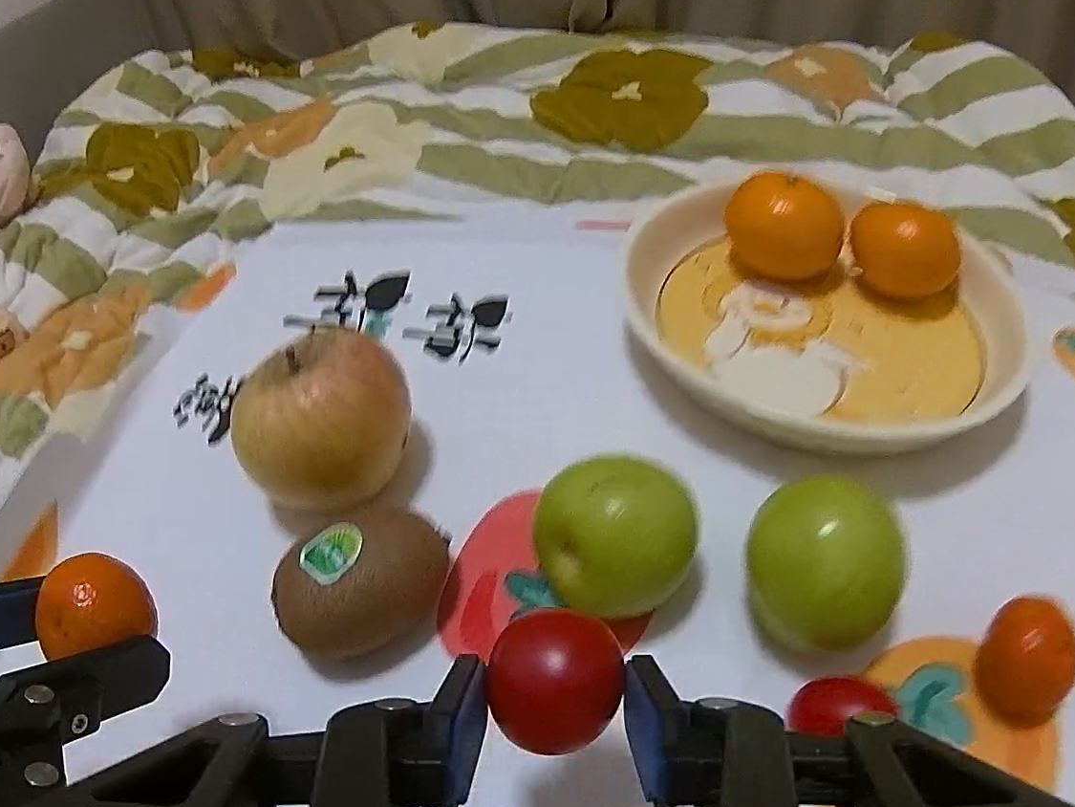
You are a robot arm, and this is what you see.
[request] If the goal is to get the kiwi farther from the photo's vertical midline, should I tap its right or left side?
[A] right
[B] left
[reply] A
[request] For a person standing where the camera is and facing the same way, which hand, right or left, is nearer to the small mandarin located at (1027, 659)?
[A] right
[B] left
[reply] A
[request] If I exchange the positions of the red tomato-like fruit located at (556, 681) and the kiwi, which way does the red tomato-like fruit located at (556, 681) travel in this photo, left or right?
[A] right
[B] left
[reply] B
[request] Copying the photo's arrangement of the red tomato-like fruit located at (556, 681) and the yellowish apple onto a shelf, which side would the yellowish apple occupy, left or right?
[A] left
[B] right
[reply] A
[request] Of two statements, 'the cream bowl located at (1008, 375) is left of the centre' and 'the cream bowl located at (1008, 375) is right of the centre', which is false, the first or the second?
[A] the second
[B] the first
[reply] B
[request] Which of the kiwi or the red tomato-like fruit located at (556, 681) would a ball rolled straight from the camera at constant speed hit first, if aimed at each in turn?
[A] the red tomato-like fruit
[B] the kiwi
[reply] A
